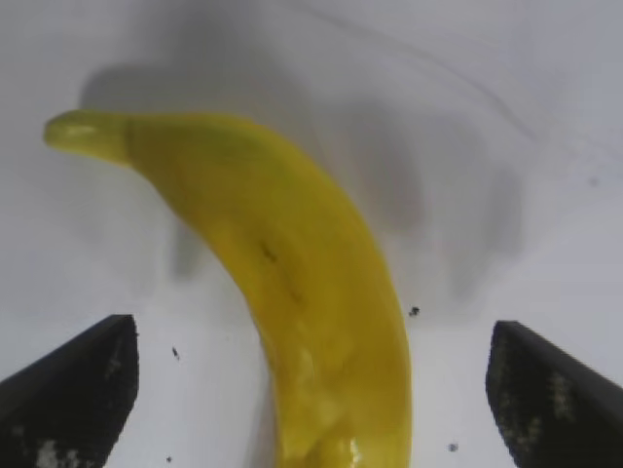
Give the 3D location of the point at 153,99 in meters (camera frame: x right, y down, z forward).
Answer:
(-0.048, -0.037, 0.150)

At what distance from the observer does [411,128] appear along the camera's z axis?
0.491 feet

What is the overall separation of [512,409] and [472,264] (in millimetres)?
51

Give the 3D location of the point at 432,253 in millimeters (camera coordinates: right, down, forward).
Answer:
(36, 9, 153)

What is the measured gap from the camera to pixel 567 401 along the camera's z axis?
0.297ft

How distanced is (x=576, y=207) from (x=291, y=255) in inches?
3.63

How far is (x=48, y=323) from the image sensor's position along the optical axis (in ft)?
0.532

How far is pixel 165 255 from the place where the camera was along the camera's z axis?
160 mm

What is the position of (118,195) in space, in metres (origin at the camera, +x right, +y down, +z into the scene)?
(-0.062, -0.009, 0.159)

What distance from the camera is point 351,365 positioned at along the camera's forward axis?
0.116 meters

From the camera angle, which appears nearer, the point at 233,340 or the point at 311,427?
the point at 311,427

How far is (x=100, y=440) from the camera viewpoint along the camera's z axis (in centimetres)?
10.3

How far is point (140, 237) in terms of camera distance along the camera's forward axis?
160 mm

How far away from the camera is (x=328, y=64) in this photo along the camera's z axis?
0.486ft

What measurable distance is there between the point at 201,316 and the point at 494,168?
101 mm

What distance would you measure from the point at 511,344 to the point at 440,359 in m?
0.048

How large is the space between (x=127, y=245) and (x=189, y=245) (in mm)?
21

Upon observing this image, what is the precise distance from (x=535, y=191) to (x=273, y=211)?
3.30 inches

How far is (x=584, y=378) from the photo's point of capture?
92mm

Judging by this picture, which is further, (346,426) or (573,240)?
(573,240)
